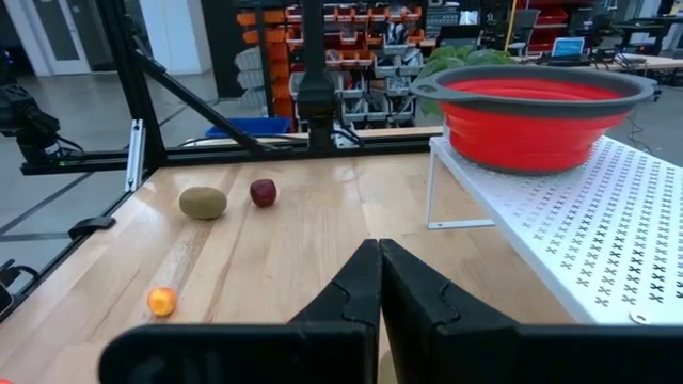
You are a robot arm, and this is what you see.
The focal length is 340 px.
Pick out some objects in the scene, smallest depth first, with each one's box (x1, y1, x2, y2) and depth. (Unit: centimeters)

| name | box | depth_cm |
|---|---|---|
| white perforated metal rack | [427, 137, 683, 325] | 24.7 |
| red collapsible colander | [411, 65, 656, 174] | 28.5 |
| orange yellow fruit | [147, 287, 177, 317] | 36.5 |
| green kiwi | [179, 187, 227, 220] | 53.0 |
| green potted plant | [417, 46, 517, 115] | 61.7 |
| orange storage bin | [403, 6, 422, 21] | 215.3 |
| orange storage bin | [408, 29, 425, 44] | 226.9 |
| orange storage bin | [339, 51, 359, 67] | 230.0 |
| orange storage bin | [358, 51, 375, 66] | 230.2 |
| orange storage bin | [237, 11, 285, 26] | 250.2 |
| orange storage bin | [243, 28, 285, 44] | 251.4 |
| orange storage bin | [267, 43, 288, 61] | 261.1 |
| blue plastic bin | [205, 117, 290, 138] | 261.2 |

